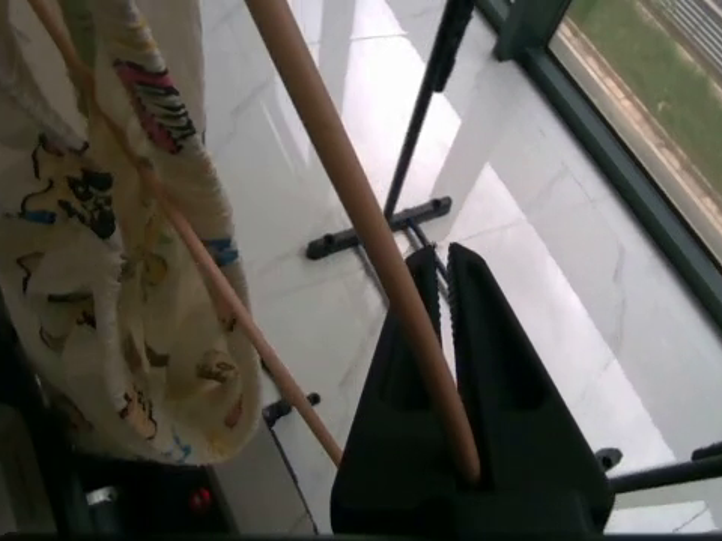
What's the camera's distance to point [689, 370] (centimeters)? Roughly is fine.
Depth: 121 centimeters.
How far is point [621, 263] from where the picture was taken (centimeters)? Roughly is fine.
Roughly 134 centimeters from the viewpoint.
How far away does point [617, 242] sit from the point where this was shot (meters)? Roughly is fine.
Estimated at 1.38 meters.
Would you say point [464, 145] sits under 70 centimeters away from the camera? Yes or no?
no
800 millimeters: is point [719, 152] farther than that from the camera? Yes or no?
yes
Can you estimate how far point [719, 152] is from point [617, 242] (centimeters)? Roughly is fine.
Around 35 centimeters.
